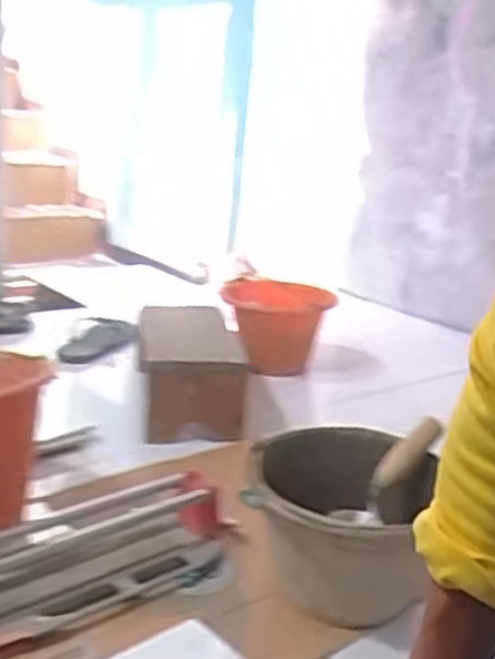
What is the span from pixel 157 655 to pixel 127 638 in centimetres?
5.8

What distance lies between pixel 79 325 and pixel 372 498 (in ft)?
3.598

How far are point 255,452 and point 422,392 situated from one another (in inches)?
34.20

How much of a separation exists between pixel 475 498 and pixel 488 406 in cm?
6.2

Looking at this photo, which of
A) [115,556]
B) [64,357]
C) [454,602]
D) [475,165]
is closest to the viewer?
[454,602]

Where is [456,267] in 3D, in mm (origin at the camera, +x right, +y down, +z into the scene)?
(585, -172, 2146)

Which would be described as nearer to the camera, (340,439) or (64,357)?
(340,439)

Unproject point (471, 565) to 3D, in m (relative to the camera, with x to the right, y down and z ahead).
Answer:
(0.129, 0.136, 0.448)

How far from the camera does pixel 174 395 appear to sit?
129.7 centimetres

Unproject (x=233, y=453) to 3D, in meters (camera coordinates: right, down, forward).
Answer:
(-0.020, 0.189, 1.200)

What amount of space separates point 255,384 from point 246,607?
74.0cm

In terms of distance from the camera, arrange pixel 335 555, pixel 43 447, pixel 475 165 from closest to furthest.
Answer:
pixel 335 555
pixel 43 447
pixel 475 165

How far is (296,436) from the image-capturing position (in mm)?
972

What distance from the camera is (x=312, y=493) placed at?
0.975 m

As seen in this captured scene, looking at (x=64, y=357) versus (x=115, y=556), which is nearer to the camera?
(x=115, y=556)

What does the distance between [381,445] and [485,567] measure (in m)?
0.558

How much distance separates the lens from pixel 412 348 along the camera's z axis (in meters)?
1.928

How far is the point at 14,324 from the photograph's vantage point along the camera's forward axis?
6.050 feet

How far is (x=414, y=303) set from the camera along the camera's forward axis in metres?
2.230

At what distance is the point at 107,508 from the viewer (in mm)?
961

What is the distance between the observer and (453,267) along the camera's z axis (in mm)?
2151

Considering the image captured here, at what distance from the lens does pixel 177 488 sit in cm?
101.3
